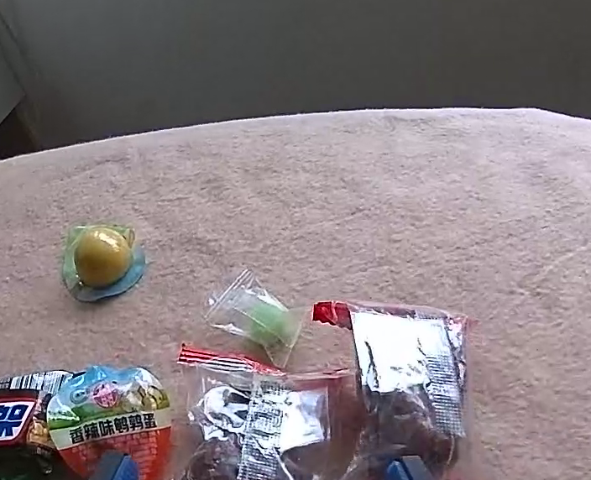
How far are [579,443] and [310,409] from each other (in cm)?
8.8

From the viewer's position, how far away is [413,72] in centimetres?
69.3

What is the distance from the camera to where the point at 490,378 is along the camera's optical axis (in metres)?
0.16

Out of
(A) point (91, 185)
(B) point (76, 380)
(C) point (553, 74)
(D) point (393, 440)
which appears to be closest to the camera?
(D) point (393, 440)

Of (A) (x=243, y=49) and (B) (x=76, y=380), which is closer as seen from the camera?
(B) (x=76, y=380)

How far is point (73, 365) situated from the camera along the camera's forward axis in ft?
0.61

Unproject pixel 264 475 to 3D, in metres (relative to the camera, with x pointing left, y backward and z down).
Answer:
(0.007, -0.119, 0.058)

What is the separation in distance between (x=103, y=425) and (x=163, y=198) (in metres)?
0.13

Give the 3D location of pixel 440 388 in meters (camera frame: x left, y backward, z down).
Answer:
(-0.037, -0.124, 0.037)

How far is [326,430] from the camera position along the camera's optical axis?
13.0 centimetres

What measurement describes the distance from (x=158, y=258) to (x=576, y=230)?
0.598 ft

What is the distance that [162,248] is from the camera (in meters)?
0.23

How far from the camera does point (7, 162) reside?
32.2 centimetres

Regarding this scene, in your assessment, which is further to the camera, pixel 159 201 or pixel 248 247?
pixel 159 201

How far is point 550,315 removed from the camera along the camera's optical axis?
17.2 cm

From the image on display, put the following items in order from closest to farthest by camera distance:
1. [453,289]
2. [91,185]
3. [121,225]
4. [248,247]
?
1. [453,289]
2. [248,247]
3. [121,225]
4. [91,185]

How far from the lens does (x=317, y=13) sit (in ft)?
2.13

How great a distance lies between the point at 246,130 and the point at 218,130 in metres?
0.02

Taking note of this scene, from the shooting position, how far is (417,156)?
247mm

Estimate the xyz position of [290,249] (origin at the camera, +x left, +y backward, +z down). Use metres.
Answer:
(0.002, -0.213, 0.004)

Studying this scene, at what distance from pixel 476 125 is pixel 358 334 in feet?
0.57

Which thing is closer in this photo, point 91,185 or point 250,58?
point 91,185

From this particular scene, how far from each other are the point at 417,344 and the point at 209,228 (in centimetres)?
12.5
